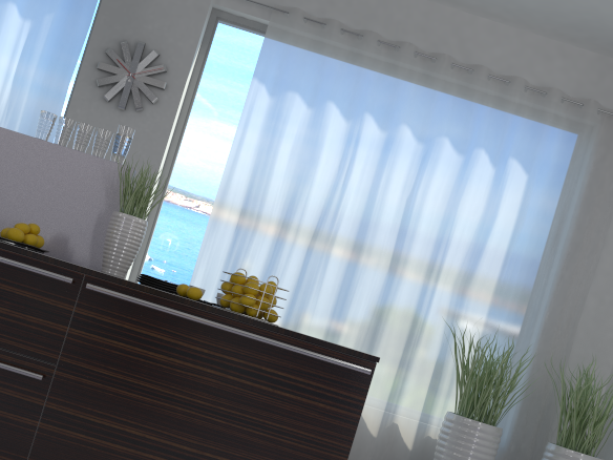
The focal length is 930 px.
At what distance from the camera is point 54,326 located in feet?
10.6

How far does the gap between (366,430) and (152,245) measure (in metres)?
2.07

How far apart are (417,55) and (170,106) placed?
1.85m

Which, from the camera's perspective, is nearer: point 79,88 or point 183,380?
point 183,380

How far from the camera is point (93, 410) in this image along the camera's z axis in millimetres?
3210

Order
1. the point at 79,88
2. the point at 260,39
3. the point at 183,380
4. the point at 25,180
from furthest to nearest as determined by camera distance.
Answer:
the point at 260,39 → the point at 79,88 → the point at 25,180 → the point at 183,380

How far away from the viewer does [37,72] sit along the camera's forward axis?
6718 millimetres

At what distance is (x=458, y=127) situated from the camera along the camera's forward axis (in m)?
6.98

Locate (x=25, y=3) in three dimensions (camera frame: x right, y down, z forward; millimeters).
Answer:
(-2025, -1632, 6684)

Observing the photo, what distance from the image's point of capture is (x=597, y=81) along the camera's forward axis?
7.20m

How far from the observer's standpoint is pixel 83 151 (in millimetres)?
3784

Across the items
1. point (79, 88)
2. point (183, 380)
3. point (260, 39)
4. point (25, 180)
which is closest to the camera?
point (183, 380)

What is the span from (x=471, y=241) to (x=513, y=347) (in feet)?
3.15

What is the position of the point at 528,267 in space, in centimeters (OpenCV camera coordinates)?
(162, 28, 697)

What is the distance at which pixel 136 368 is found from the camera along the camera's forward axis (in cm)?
324

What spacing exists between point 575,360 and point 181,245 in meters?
3.04

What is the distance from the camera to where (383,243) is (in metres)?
6.84

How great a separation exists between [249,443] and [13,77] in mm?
4295

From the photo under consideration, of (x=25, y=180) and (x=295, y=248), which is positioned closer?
(x=25, y=180)

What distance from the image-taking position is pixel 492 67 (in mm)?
7124

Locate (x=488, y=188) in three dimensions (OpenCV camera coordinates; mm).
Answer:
(1312, -295, 6918)

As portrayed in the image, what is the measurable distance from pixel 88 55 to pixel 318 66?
5.44 feet
